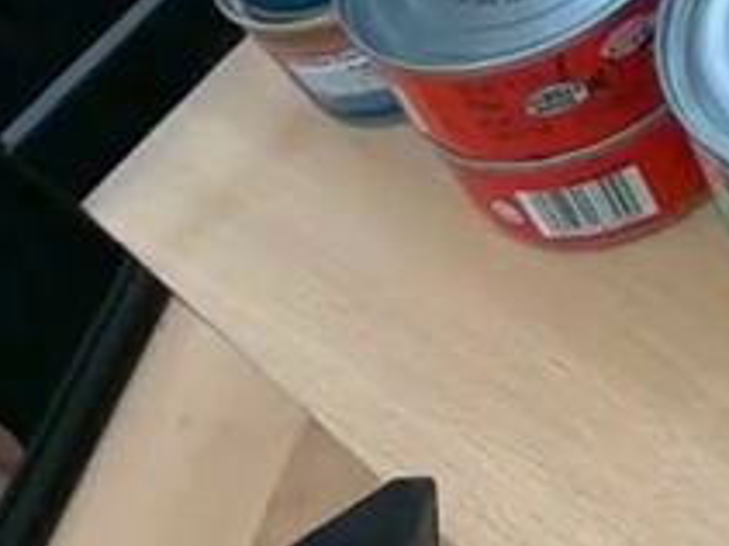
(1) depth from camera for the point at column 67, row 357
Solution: 1650 mm
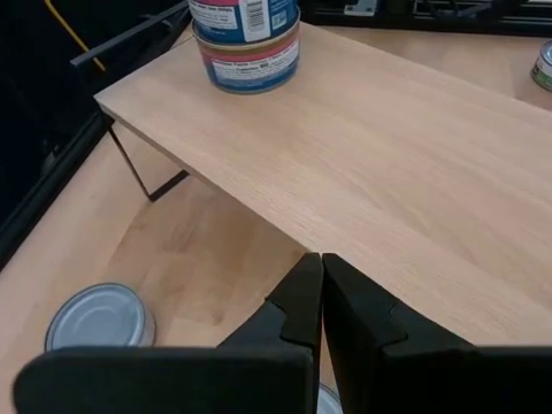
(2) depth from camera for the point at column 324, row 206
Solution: 233 mm
